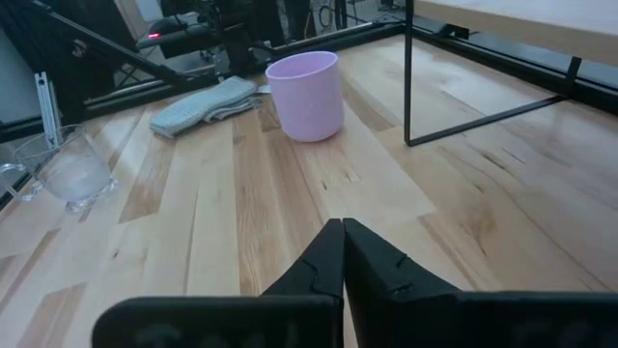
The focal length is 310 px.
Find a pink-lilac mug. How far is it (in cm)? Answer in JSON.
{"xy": [304, 95], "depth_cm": 34.3}
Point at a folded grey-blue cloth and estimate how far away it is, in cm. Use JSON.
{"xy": [206, 104], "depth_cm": 51.2}
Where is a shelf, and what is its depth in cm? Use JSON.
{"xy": [522, 19], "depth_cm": 14.7}
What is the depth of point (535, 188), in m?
0.263
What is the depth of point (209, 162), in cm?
40.8
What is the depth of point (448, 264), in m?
0.224
